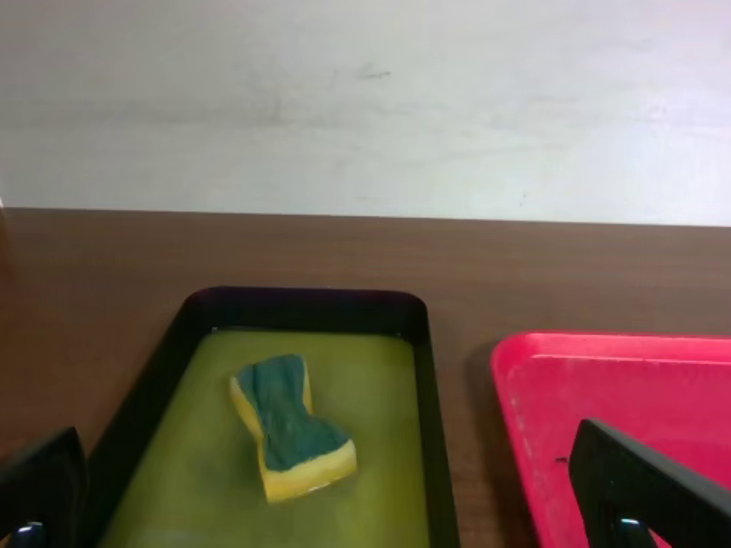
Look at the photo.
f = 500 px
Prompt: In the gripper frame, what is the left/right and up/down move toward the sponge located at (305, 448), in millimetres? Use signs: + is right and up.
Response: [-14, -135]

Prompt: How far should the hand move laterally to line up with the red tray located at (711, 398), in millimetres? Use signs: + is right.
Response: +262

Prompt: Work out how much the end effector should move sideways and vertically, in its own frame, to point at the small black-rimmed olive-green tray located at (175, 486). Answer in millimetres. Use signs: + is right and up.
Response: [-89, -160]

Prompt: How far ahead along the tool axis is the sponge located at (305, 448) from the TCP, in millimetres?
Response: 133

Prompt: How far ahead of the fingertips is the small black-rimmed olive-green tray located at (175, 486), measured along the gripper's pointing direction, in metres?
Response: 0.128

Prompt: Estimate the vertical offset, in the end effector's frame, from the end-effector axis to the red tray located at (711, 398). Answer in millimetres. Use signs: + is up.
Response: -152

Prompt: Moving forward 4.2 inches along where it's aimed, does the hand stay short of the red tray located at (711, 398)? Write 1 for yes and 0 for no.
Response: 1

